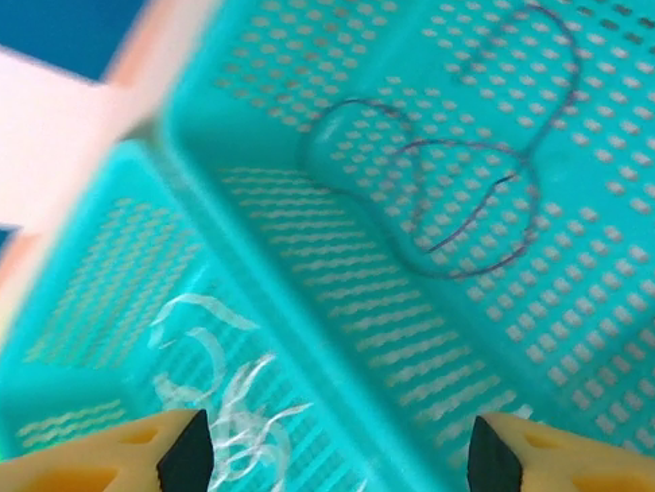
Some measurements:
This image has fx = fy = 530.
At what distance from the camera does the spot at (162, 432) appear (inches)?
3.2 in
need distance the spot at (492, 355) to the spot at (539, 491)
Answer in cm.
23.4 cm
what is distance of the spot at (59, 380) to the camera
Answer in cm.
43.5 cm
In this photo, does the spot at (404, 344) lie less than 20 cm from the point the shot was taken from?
no
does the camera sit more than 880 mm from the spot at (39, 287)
no
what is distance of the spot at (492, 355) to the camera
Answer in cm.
28.8 cm
